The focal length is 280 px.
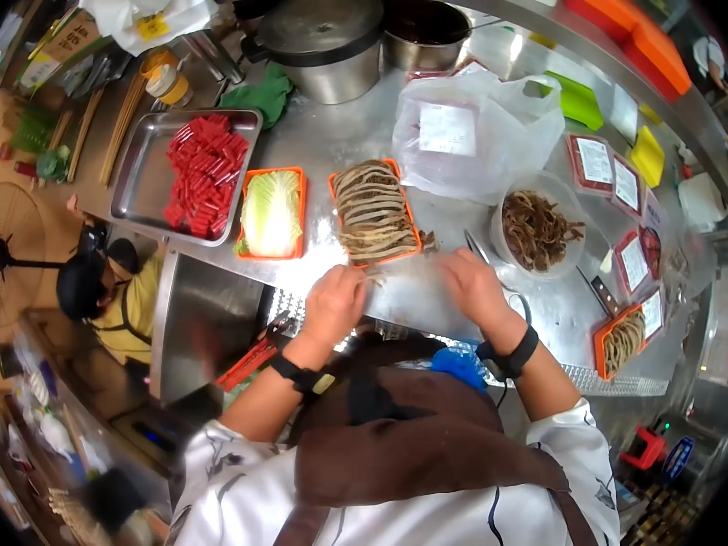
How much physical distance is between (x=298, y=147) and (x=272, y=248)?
0.692ft

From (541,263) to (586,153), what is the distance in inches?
13.64

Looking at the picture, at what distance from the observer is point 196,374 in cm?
79.5

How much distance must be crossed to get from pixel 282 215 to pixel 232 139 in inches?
8.77

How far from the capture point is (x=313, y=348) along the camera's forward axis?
368 mm

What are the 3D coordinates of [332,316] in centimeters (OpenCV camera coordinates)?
(-4.2, 5.8, 36.9)

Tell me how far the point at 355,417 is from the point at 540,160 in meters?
0.431

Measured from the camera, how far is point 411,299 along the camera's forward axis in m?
0.475

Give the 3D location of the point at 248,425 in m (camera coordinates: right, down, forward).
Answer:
(-0.146, 0.198, 0.299)

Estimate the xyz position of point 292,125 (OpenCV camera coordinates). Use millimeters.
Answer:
(-145, -300, 501)

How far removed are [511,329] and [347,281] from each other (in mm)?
231

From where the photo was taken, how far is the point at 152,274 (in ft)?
2.456

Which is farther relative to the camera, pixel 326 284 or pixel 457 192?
pixel 457 192

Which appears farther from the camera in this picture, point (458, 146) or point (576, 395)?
point (458, 146)

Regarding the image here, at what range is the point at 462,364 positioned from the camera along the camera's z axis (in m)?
0.424

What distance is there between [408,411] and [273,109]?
22.42 inches

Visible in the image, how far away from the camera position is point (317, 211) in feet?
1.612

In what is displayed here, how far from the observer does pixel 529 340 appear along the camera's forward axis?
32.3 cm

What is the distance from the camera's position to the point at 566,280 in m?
0.452

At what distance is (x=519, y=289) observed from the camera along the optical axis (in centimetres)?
45.5
